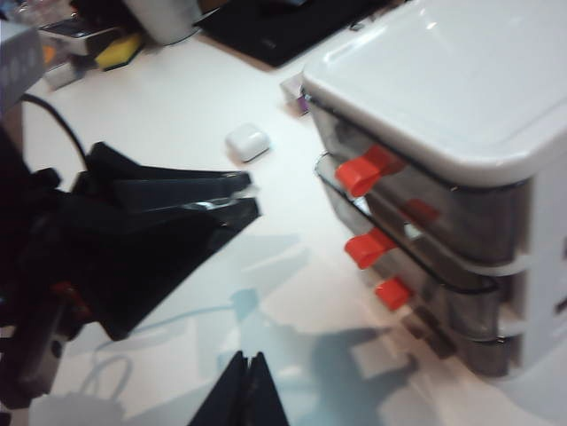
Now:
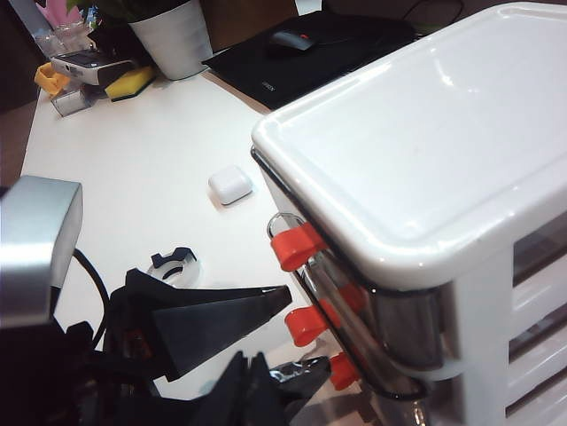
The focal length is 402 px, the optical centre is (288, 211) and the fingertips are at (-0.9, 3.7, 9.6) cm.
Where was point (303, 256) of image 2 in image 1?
[368, 182]
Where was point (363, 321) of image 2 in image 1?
[431, 232]
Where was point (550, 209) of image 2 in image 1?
out of view
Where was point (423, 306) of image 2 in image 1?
[503, 202]
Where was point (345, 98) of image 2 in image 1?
[381, 40]
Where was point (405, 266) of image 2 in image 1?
[490, 165]
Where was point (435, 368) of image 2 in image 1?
[506, 263]
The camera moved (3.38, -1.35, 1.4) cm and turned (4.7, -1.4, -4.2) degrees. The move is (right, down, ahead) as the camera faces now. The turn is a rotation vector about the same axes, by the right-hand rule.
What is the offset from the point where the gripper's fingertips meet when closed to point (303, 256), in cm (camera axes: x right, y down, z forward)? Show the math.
In image 1: (368, 182)
Lens distortion: small
With the camera's turn undone = (368, 182) rotated by (-4.7, 1.4, 4.2) degrees = (379, 221)
Shift in x = 379 - 303 = 76 px
Pixels from centre = 379 - 288 = 91 px
Depth = (focal length * move right - pixels from centre * move ahead) / shift = (402 * 3.38 - 91 * 1.4) / 76 = (1358.76 - 127.4) / 76 = 1231.36 / 76 = 16.2 cm
Right of the camera = (x - centre x) * depth / focal length = (303 - 288) * 16.2 / 402 = 0.6 cm
Down from the camera = (y - centre y) * depth / focal length = (256 - 211) * 16.2 / 402 = 1.8 cm
Offset = (right, down, depth) - fingertips = (0.6, 1.8, 16.2) - (-0.9, 3.7, 9.6) = (1.5, -1.9, 6.6) cm
Is that point where the fingertips would close? no
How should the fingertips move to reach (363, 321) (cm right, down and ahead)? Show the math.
In image 1: (431, 232)
Lens distortion: small
With the camera's turn undone = (431, 232) rotated by (-4.7, 1.4, 4.2) degrees = (440, 277)
Shift in x = 440 - 363 = 77 px
Pixels from centre = 440 - 288 = 152 px
Depth = (focal length * move right - pixels from centre * move ahead) / shift = (402 * 3.38 - 152 * 1.4) / 77 = (1358.76 - 212.8) / 77 = 1145.96 / 77 = 14.9 cm
Right of the camera = (x - centre x) * depth / focal length = (363 - 288) * 14.9 / 402 = 2.8 cm
Down from the camera = (y - centre y) * depth / focal length = (321 - 211) * 14.9 / 402 = 4.1 cm
Offset = (right, down, depth) - fingertips = (2.8, 4.1, 14.9) - (-0.9, 3.7, 9.6) = (3.7, 0.4, 5.3) cm
Is that point where the fingertips would close? no
